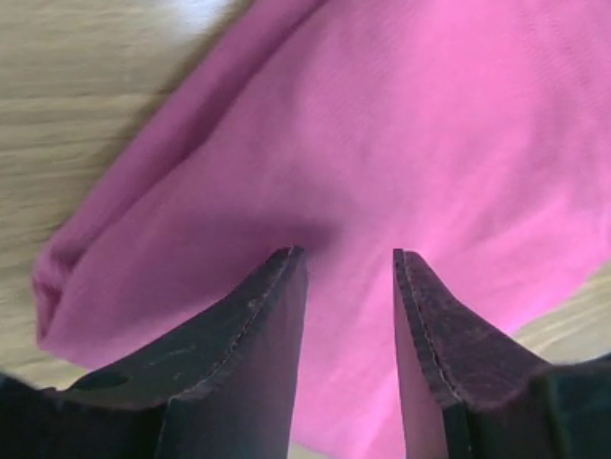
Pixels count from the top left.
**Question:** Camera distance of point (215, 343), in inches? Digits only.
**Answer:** 3.6

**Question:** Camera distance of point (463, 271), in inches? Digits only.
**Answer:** 8.2

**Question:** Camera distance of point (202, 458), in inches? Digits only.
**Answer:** 2.6

